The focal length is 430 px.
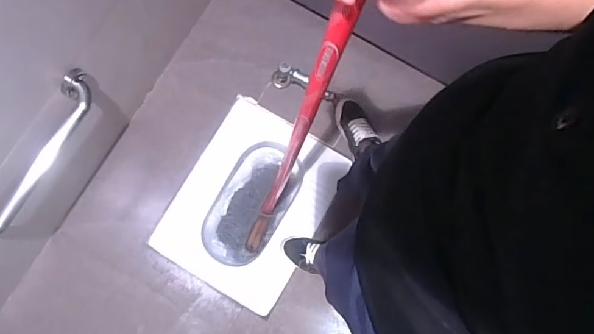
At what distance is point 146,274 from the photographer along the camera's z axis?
121.6 centimetres

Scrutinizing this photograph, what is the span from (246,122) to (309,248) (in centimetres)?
43.7

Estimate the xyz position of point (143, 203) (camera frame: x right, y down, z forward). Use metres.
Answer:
(-0.471, 0.112, 1.271)

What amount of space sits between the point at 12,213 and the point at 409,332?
2.736ft

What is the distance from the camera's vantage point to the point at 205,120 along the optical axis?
52.81 inches

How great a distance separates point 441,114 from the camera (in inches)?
17.23

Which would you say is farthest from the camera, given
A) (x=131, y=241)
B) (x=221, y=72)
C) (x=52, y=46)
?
(x=221, y=72)

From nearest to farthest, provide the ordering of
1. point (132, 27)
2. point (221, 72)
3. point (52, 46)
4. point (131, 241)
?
point (52, 46)
point (132, 27)
point (131, 241)
point (221, 72)

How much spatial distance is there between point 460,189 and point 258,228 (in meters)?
1.018

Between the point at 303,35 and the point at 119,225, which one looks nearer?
the point at 119,225

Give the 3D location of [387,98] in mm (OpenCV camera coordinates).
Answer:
(282, -219, 1402)

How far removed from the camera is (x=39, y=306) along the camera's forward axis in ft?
3.768

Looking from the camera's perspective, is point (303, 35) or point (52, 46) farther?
point (303, 35)

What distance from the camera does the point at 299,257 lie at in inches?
48.75

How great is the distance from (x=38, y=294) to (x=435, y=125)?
1.195 m

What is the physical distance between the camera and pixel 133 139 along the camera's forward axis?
1.281 metres

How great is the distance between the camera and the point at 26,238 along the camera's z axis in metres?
1.110

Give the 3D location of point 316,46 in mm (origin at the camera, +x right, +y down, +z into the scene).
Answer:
(59, -393, 1409)

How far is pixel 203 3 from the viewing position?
1.358m

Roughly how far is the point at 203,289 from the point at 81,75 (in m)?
0.675

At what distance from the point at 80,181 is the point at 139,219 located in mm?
205

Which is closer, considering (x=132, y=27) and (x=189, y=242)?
(x=132, y=27)

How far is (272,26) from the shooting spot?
141.5cm
